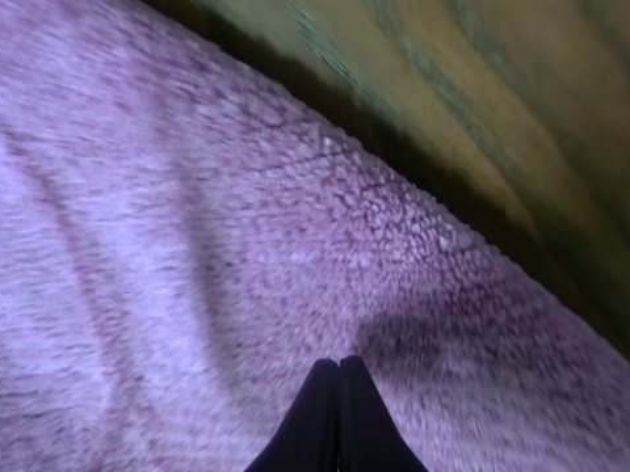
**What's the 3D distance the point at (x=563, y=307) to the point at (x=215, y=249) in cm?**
The distance of the point at (x=563, y=307) from the point at (x=215, y=249) is about 8.3 centimetres.

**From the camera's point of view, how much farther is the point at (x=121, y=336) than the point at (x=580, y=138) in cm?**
The difference in camera distance, the point at (x=121, y=336) minus the point at (x=580, y=138), is 4.8 centimetres.

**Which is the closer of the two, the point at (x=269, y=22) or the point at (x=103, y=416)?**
Measured from the camera, the closer of the point at (x=269, y=22) and the point at (x=103, y=416) is the point at (x=269, y=22).

